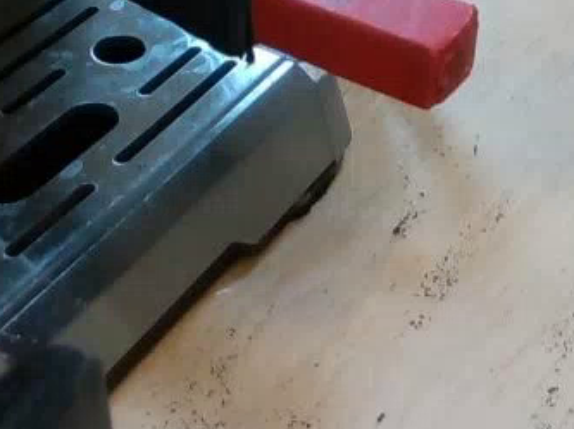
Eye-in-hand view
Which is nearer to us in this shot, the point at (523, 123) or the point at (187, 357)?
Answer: Between the point at (523, 123) and the point at (187, 357), the one closer to the camera is the point at (187, 357).
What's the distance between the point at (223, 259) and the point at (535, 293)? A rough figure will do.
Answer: The 3D distance between the point at (223, 259) and the point at (535, 293) comes to 117 mm.
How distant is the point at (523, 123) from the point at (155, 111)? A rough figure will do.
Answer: As the crow flies, the point at (155, 111) to the point at (523, 123) is 173 mm.
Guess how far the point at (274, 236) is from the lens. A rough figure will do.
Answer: The point at (274, 236) appears at a camera distance of 404 mm.
